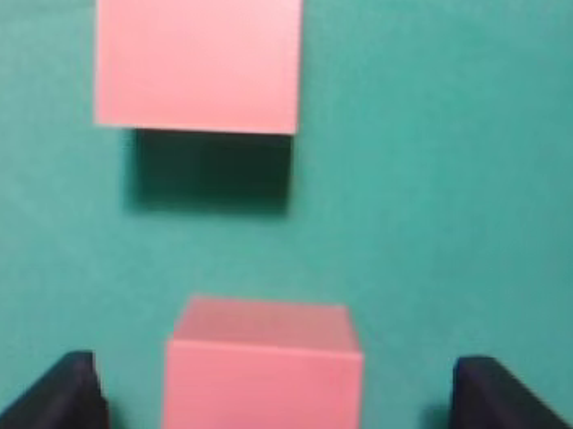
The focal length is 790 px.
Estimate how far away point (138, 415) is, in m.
0.149
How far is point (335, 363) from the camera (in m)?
0.117
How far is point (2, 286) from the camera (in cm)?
14.8
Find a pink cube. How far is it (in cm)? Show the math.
Location: (262, 411)
Edge pixels: (164, 416), (358, 428)
Apparent span = sqrt((358 - 164)^2 + (428 - 416)^2) = 194 px
Actual span ≈ 2.9 cm
Distance = focal length * actual span / apparent span = 790 * 2.9 / 194 = 11.8 cm
